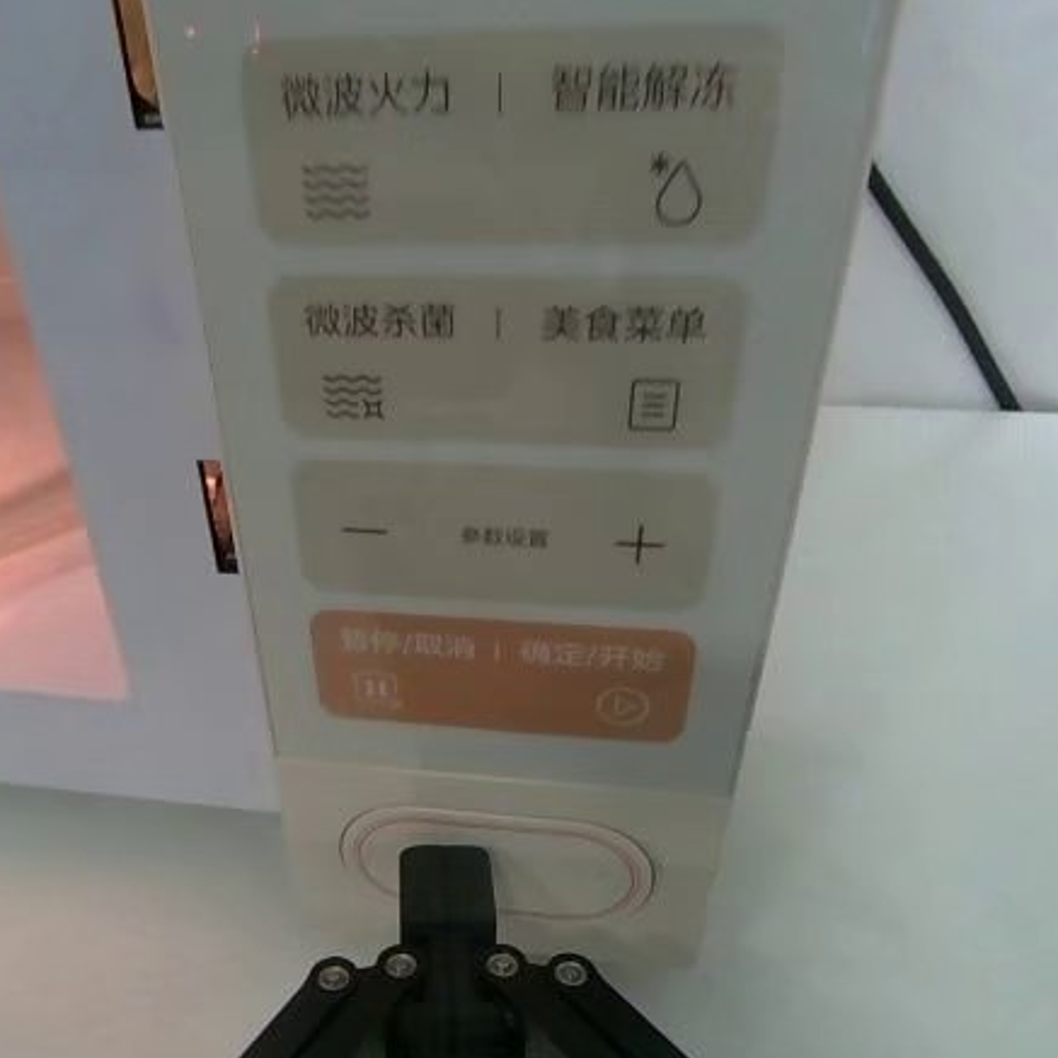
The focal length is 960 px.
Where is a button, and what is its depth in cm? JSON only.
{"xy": [543, 865], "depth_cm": 17.3}
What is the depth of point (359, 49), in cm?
10.3
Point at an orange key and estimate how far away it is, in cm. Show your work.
Location: (507, 669)
Opposite edges: (316, 665), (693, 688)
Span in the image = √((693 - 316)² + (688 - 665)²) = 378 px
True span ≈ 5.9 cm
Depth = focal length × true span / span in the image = 960 × 5.9 / 378 = 15.0 cm
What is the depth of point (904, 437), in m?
0.392
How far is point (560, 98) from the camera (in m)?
0.103
